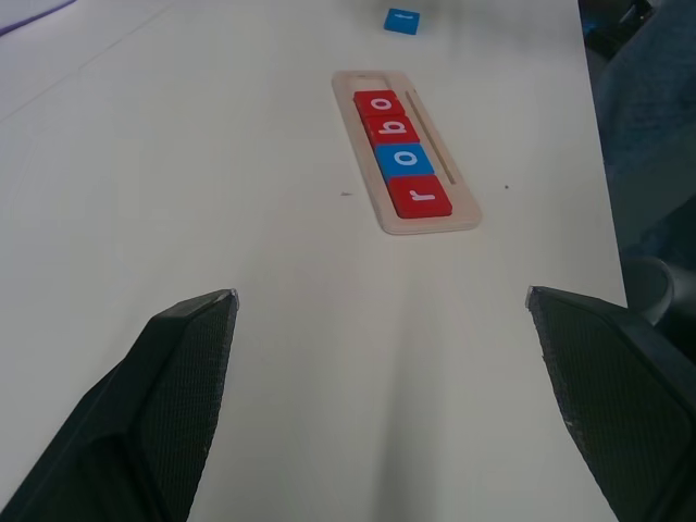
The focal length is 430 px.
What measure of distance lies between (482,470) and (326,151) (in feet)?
0.702

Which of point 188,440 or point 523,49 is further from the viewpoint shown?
point 523,49

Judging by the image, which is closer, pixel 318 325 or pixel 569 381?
pixel 569 381

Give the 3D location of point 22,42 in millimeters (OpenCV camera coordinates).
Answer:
(-289, -193, 371)

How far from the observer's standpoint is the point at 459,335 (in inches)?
8.25

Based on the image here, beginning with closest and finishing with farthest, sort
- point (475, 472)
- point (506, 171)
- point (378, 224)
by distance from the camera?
point (475, 472), point (378, 224), point (506, 171)

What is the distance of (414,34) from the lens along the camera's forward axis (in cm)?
42.5

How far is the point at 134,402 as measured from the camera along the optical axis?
0.060 m

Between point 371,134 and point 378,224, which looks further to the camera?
point 371,134

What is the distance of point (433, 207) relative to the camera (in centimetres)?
25.7

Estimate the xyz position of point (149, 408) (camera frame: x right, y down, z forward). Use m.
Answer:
(-0.029, 0.021, 0.061)

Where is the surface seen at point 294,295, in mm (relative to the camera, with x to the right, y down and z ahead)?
(-28, 17, 216)

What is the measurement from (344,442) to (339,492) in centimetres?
1.9

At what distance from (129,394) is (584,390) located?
0.259 ft

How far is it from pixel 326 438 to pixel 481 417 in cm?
6.7

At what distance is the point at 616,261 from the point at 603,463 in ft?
0.699

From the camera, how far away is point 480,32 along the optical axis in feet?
1.461

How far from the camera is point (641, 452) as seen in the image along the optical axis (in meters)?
0.066

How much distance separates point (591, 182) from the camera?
0.983 feet

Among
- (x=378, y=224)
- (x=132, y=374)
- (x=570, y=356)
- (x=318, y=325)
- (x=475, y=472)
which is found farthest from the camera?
(x=378, y=224)

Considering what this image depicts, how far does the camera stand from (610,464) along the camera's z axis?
0.073m

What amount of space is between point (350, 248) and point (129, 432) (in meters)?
0.187

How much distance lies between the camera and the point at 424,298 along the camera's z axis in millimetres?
222
